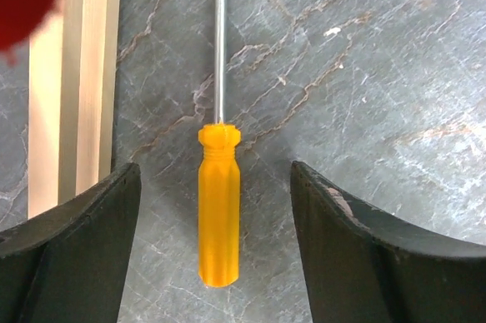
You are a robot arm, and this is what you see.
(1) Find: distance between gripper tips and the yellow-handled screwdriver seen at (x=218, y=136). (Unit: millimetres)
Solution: Looks like 16 mm.
